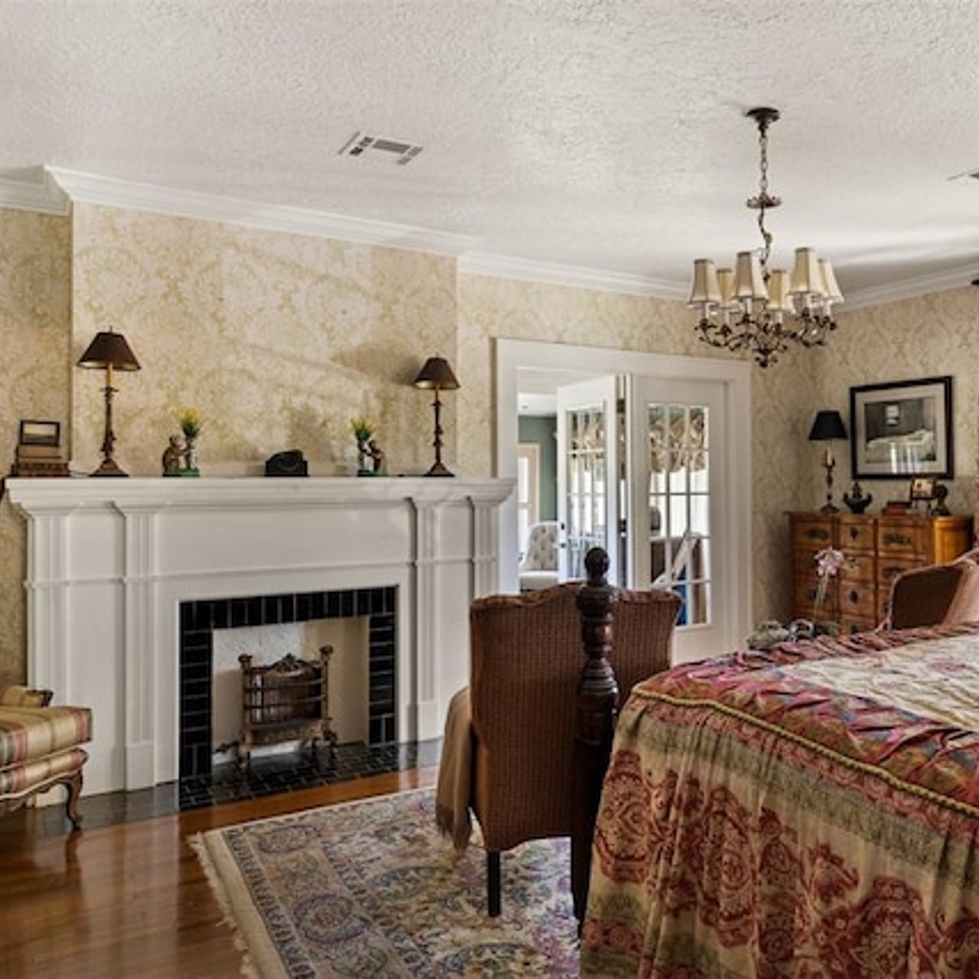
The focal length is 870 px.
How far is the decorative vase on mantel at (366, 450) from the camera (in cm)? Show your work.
Opposite edges: (364, 416), (372, 476)
True span ≈ 30.3 cm
Apparent span = √((372 - 364)² + (476 - 416)²) = 61 px
Depth = focal length · true span / apparent span = 870 · 30.3 / 61 = 432.1 cm
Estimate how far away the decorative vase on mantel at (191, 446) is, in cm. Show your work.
Opposite edges: (190, 409), (190, 476)
True span ≈ 30.4 cm
Apparent span = 476 - 409 = 67 px
Depth = focal length · true span / apparent span = 870 · 30.4 / 67 = 394.7 cm
